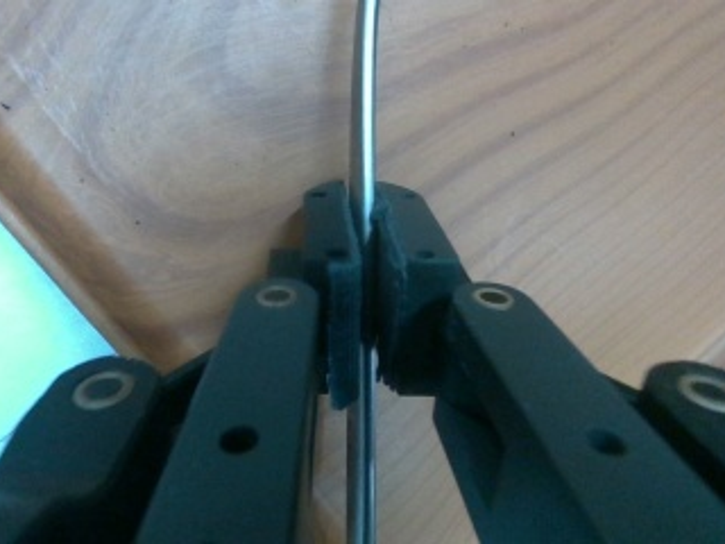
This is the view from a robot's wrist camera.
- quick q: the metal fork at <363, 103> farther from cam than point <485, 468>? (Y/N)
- Y
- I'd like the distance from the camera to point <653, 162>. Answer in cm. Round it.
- 13 cm
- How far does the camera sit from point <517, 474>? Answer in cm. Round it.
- 6 cm
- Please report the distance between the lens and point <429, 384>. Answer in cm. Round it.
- 8 cm
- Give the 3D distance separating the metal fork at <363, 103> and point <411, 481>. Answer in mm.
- 90 mm
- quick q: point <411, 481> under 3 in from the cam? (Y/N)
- N
